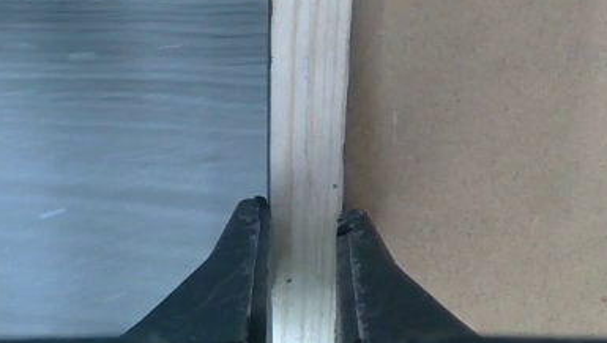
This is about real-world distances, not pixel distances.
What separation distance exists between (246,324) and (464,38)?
0.526 ft

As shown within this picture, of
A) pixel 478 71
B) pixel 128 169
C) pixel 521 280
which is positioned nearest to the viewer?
pixel 478 71

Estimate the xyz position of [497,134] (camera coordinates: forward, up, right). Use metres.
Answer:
(0.230, 0.013, 0.066)

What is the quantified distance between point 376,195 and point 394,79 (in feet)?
0.14

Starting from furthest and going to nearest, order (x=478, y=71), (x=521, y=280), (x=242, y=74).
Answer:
(x=242, y=74), (x=521, y=280), (x=478, y=71)

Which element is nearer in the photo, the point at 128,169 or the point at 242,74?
the point at 242,74

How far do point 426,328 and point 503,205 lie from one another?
0.538 ft

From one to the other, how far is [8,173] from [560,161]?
0.769ft

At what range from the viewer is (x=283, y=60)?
12.6 cm

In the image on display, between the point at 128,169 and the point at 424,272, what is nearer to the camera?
the point at 424,272

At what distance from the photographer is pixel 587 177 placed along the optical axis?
22.8 centimetres

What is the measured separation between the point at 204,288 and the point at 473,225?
0.548 ft

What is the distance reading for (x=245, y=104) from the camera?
0.886 feet

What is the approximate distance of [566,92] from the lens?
0.22 m

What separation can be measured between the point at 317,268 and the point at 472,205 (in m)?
0.15

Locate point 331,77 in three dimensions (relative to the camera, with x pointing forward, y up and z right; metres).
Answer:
(0.127, 0.018, 0.005)

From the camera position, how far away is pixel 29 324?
0.34 meters

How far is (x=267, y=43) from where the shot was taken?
0.26 meters

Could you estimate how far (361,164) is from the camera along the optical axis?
0.24 metres

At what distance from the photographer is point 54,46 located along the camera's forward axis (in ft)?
0.93

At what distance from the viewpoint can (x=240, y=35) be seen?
26.1cm

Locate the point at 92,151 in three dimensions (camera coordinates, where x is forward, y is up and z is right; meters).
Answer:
(0.296, 0.009, -0.090)

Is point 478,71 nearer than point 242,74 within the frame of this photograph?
Yes
